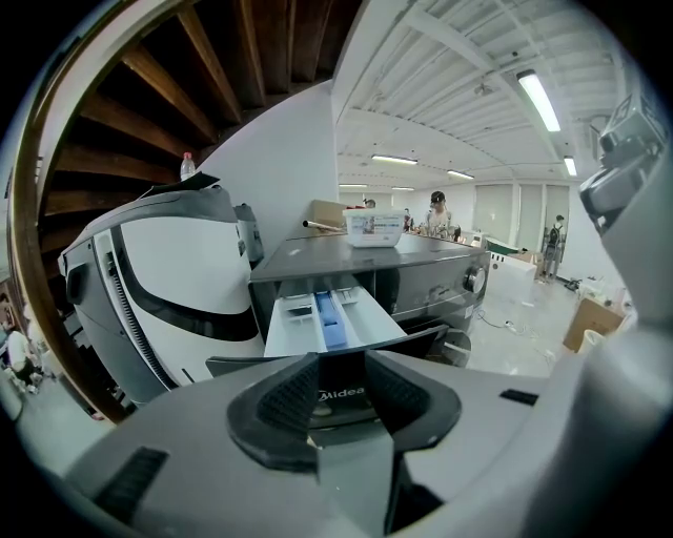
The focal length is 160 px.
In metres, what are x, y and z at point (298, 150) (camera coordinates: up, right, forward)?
(1.192, -0.406, 1.292)

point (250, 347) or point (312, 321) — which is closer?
point (312, 321)

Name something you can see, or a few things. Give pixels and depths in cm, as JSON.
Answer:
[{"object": "drawer", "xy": [299, 326], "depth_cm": 19.1}]

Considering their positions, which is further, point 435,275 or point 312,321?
point 435,275

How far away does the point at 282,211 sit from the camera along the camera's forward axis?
1.463 meters

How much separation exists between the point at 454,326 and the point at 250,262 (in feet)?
3.909

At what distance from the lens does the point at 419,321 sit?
30.2 centimetres

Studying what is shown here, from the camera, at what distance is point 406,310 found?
28.3 cm

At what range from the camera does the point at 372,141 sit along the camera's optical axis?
2726mm

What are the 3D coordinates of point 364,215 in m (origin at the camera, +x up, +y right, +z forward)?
(0.144, 0.061, 0.381)

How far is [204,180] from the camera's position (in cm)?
40.3

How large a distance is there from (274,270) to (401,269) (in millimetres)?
217

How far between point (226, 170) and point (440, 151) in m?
4.200

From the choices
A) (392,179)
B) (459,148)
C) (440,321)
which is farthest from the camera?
(392,179)

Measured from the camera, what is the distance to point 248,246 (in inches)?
40.35

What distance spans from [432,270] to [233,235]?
1.924 feet

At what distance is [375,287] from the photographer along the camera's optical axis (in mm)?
259

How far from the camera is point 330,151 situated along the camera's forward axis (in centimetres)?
139.6
